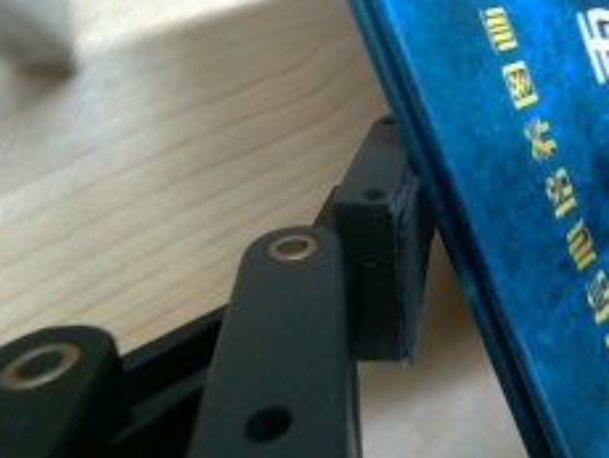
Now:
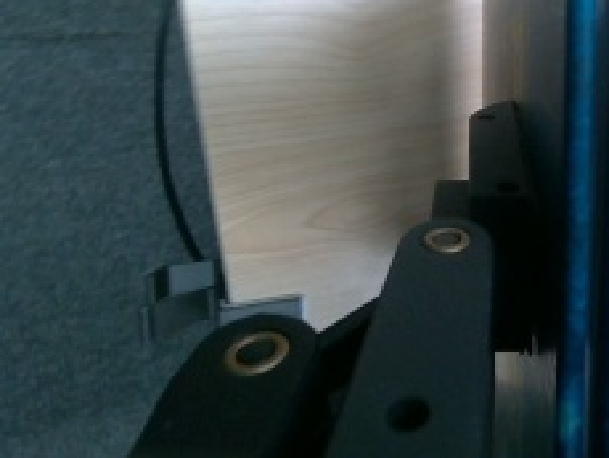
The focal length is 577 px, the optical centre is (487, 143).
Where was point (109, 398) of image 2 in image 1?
out of view
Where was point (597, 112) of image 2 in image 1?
moved
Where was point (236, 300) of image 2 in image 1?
out of view
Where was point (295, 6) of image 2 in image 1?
out of view
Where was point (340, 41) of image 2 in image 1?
out of view
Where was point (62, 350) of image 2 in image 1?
out of view
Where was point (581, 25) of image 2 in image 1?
moved
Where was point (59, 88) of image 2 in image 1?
out of view
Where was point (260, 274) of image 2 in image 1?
out of view
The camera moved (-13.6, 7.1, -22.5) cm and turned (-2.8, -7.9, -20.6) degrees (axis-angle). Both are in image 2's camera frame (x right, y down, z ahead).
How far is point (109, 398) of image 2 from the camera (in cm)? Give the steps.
Match in image 1: out of view, so can't triangulate
Depth by eye ≈ 85.2 cm
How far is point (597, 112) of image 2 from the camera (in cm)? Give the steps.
Match in image 1: it moved, so can't triangulate
Depth by eye ≈ 7.0 cm
